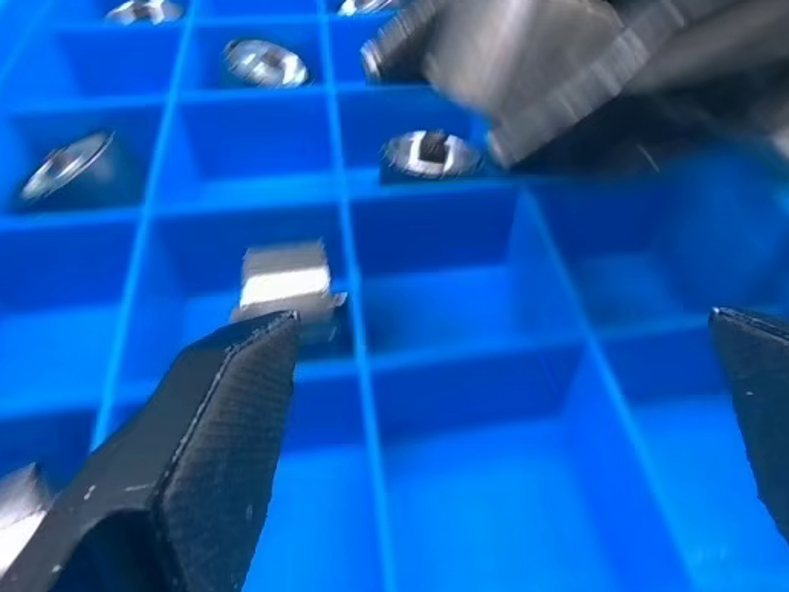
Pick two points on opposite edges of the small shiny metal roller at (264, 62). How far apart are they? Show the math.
True span ≈ 2.9 cm
Edges: (226, 59), (305, 67)
Apparent span = sqrt((305 - 226)^2 + (67 - 59)^2) = 79 px
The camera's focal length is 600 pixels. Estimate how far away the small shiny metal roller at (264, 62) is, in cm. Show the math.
Depth = focal length * true span / apparent span = 600 * 2.9 / 79 = 22.0 cm
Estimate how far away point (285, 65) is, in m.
0.216
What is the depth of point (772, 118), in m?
0.123
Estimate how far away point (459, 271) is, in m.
0.186
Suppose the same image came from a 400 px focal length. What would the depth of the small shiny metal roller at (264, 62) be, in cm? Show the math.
Depth = focal length * true span / apparent span = 400 * 2.9 / 79 = 14.7 cm
